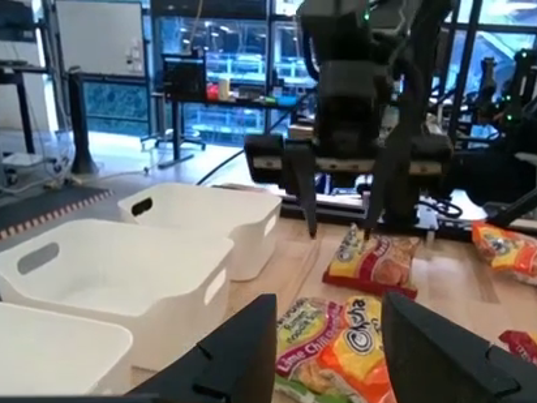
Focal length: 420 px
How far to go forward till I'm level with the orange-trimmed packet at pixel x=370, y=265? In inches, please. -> Approximately 15.4 in
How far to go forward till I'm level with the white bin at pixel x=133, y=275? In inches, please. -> Approximately 13.7 in
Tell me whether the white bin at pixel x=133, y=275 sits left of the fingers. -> Yep
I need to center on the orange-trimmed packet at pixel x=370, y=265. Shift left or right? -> Right
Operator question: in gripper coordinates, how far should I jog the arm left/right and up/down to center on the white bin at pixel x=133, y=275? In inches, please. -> 7.6 in left and 5.9 in down
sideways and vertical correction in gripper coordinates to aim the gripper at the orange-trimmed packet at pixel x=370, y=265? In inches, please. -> 3.5 in right and 6.2 in down
